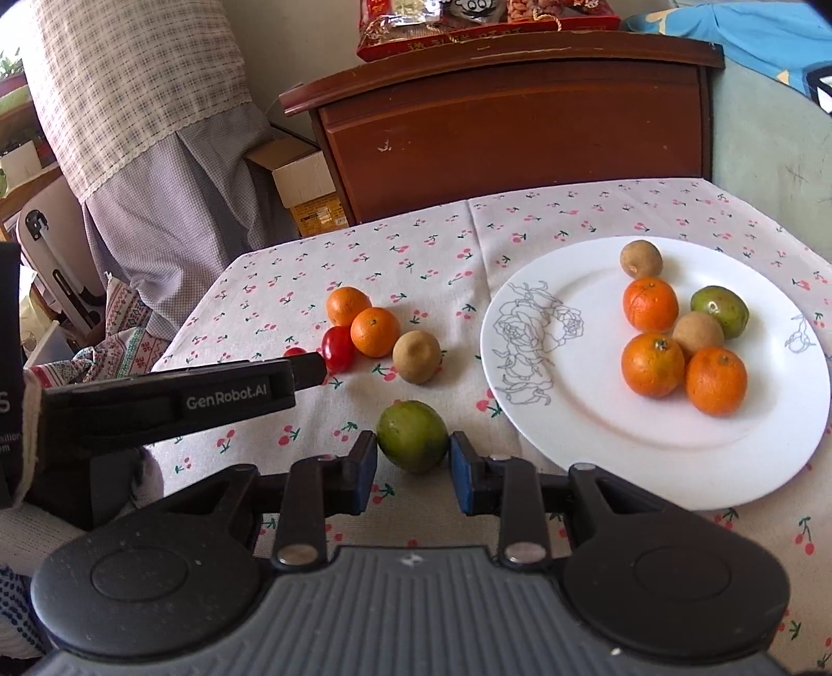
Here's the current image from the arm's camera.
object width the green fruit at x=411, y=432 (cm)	2.8
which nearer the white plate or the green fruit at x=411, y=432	green fruit
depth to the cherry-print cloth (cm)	29.9
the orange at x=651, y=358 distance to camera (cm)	14.4
